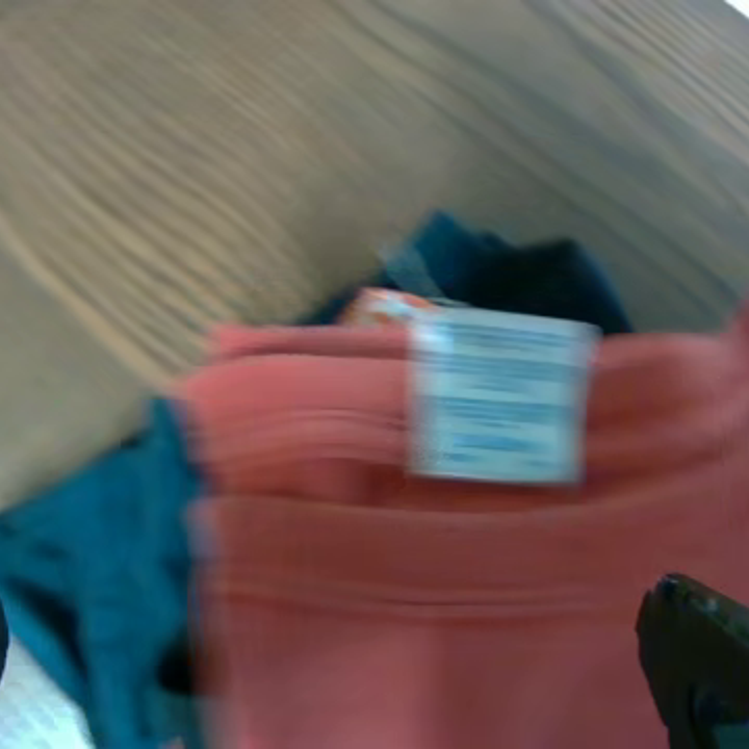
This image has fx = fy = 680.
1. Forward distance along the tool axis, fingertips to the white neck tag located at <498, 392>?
0.058 m
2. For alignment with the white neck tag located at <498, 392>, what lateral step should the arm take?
right 0.038 m
